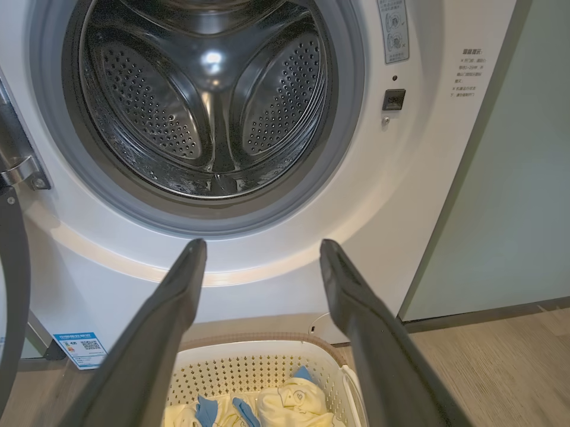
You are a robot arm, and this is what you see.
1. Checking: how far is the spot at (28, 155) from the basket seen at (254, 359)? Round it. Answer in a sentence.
The actual distance between the spot at (28, 155) and the basket seen at (254, 359) is close to 42 cm.
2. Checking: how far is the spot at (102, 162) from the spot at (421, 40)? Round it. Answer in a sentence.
The actual distance between the spot at (102, 162) and the spot at (421, 40) is close to 36 cm.
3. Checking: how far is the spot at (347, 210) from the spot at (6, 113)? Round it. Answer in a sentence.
The actual distance between the spot at (347, 210) and the spot at (6, 113) is close to 40 cm.
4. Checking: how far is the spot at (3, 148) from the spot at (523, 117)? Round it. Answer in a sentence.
The actual distance between the spot at (3, 148) and the spot at (523, 117) is close to 56 cm.
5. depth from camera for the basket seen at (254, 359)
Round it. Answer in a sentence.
Looking through the camera, the basket seen at (254, 359) is about 48 cm away.
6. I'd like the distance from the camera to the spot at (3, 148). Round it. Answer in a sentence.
The range from the camera to the spot at (3, 148) is 26 cm.
